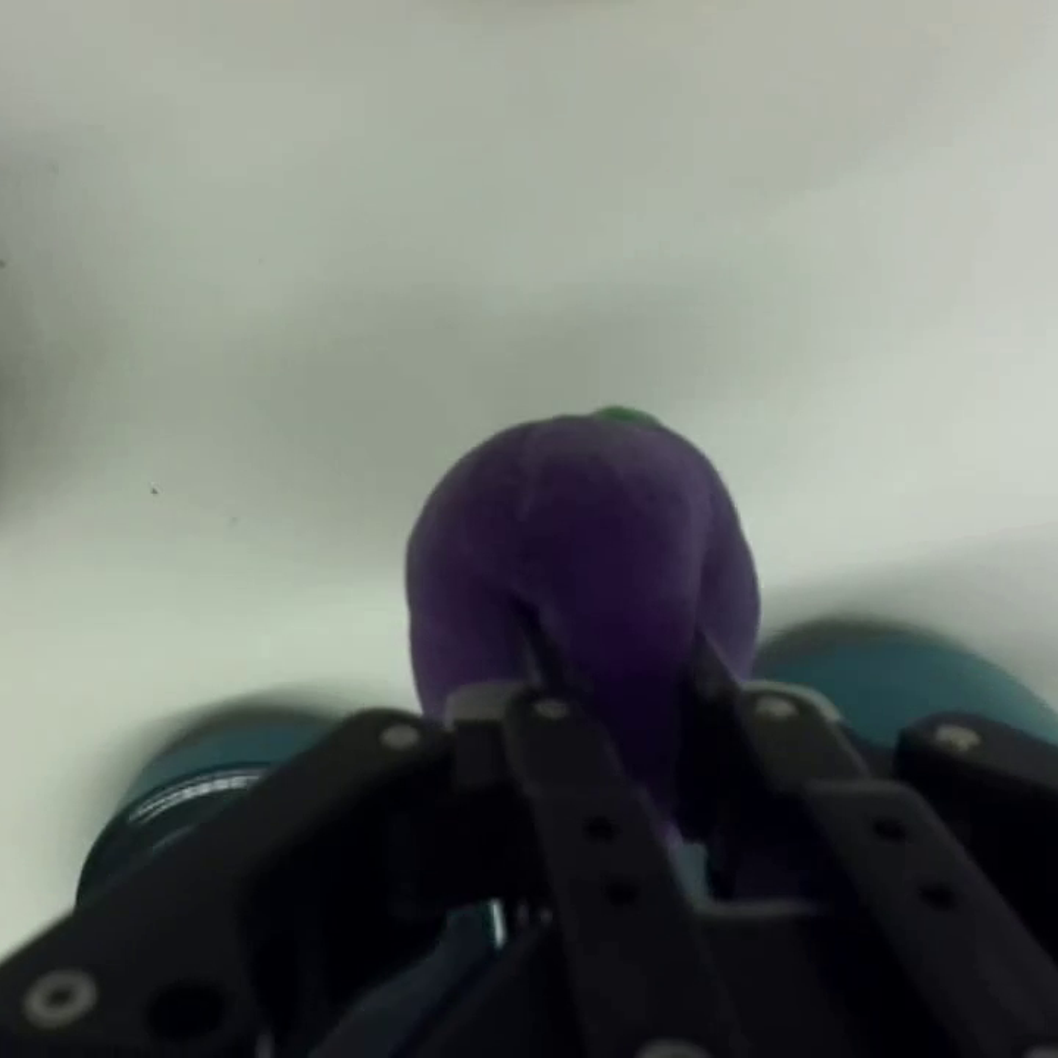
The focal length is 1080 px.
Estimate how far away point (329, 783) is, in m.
0.112
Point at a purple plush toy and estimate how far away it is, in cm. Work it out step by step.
Pixel: (581, 526)
Opposite edges: (419, 520), (752, 648)
Size in pixels = sqrt((752 - 419)^2 + (648 - 520)^2) = 357 px
Actual size ≈ 5.3 cm
Depth = focal length * actual size / size in pixels = 1080 * 5.3 / 357 = 16.0 cm
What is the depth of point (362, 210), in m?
0.248
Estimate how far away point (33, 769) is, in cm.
30.2
